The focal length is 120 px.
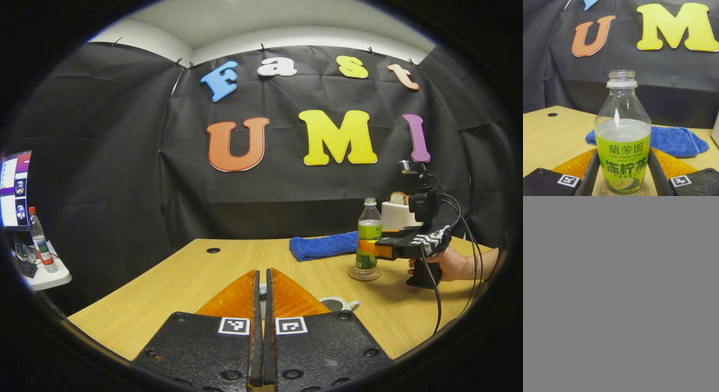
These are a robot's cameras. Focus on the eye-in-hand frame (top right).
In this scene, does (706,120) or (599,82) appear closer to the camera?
(706,120)

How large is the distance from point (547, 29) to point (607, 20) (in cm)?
69.1

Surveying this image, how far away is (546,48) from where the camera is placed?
824mm

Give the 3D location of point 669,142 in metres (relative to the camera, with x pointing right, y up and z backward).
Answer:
(0.140, -0.147, -0.304)

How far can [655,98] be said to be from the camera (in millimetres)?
447

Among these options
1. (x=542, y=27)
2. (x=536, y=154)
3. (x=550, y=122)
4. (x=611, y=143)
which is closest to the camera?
(x=611, y=143)

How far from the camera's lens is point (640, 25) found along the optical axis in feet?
1.47

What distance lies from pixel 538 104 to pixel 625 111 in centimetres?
100.8

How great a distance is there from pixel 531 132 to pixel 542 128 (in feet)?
0.18

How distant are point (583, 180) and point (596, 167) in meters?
0.04

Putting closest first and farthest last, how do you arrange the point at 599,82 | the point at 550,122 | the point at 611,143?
1. the point at 611,143
2. the point at 550,122
3. the point at 599,82

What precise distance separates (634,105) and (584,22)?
0.84m

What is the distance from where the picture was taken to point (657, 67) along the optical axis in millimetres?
428

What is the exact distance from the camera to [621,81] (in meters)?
0.11

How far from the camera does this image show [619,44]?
0.50 meters

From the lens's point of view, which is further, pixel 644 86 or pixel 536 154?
pixel 644 86

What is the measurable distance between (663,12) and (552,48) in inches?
34.53

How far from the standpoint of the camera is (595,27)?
0.59m

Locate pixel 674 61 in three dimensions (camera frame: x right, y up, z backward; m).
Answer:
(0.199, 0.155, -0.393)

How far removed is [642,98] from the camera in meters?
0.47

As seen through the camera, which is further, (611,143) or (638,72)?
(638,72)

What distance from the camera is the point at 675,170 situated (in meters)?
0.08

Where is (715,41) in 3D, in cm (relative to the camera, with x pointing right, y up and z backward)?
(35.5, 24.5, -29.3)
